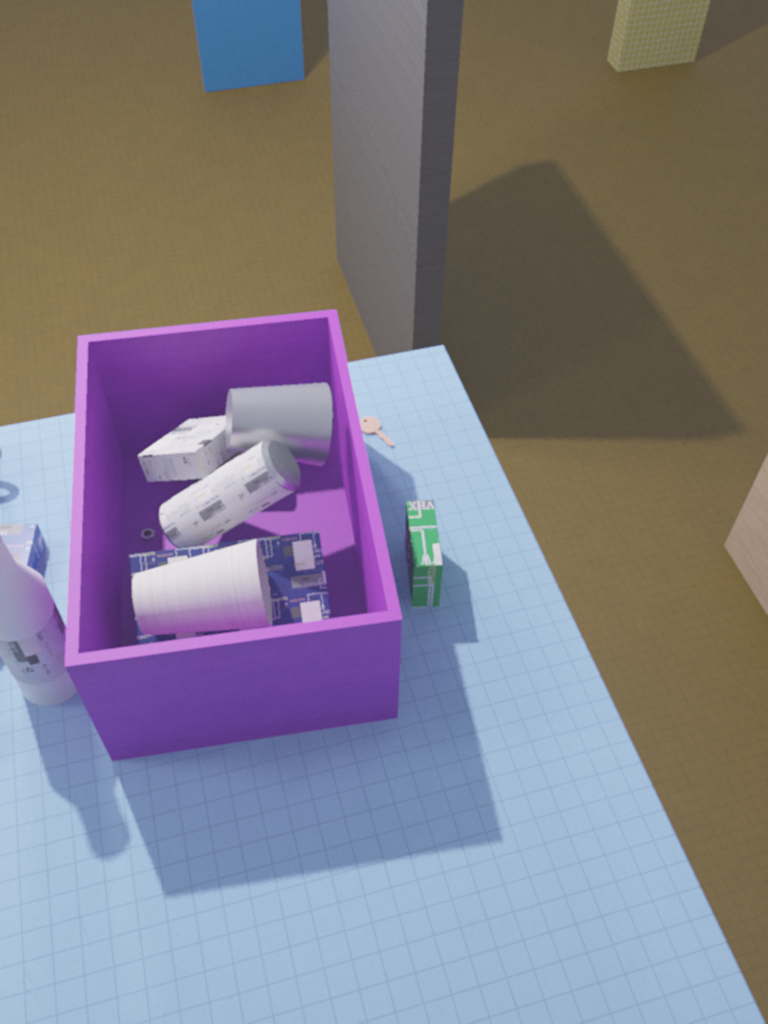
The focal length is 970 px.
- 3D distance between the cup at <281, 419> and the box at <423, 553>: 185 mm
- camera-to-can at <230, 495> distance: 865 mm
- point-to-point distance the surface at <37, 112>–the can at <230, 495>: 2920 mm
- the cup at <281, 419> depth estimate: 884 mm
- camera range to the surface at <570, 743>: 880 mm
